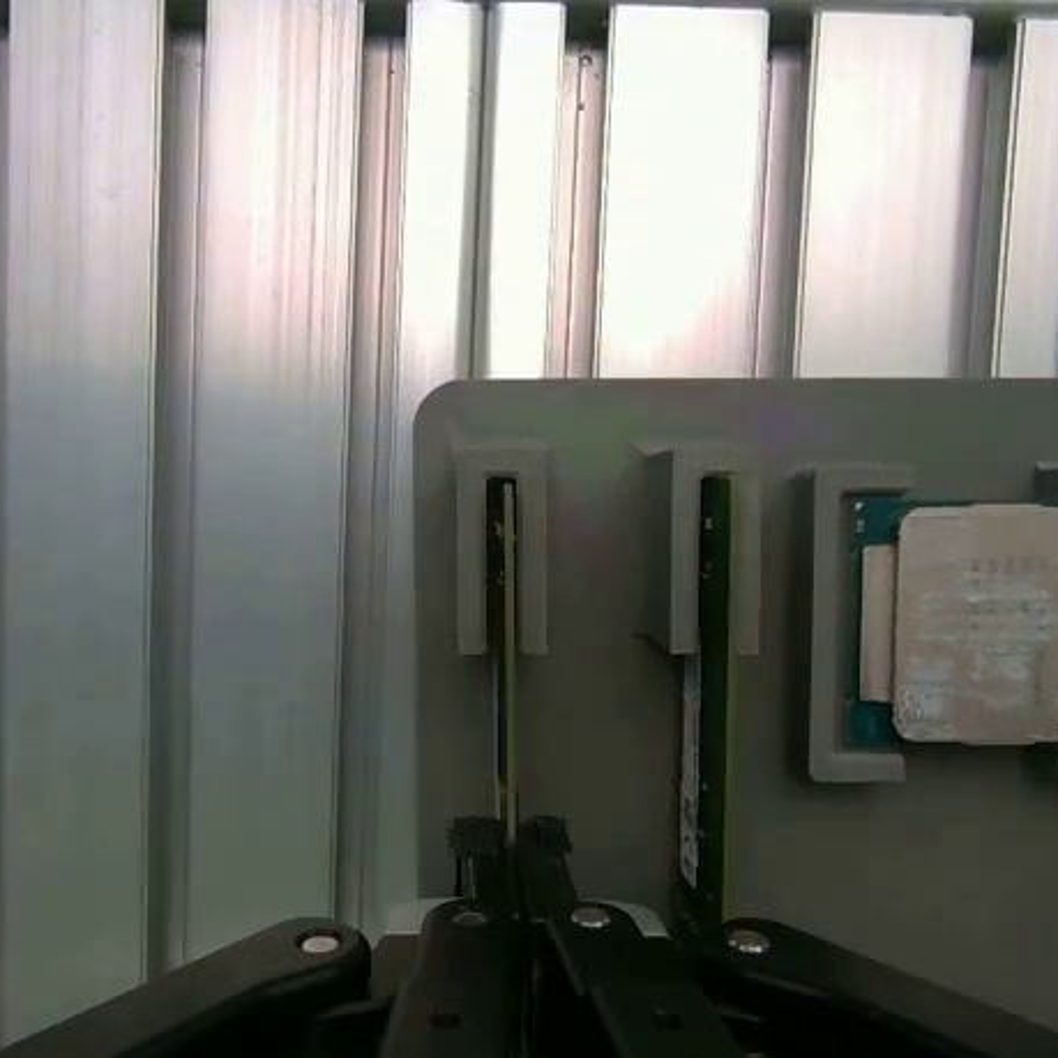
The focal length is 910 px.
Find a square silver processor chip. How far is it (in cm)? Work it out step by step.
Location: (1003, 639)
Endpoints: (1002, 742), (1011, 505)
Apparent span = sqrt((1011 - 1002)**2 + (742 - 505)**2) = 237 px
Real span ~ 4.2 cm
Depth = focal length * real span / apparent span = 910 * 4.2 / 237 = 16.1 cm
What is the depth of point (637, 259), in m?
0.18
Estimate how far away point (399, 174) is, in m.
0.18
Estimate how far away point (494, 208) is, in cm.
18.1
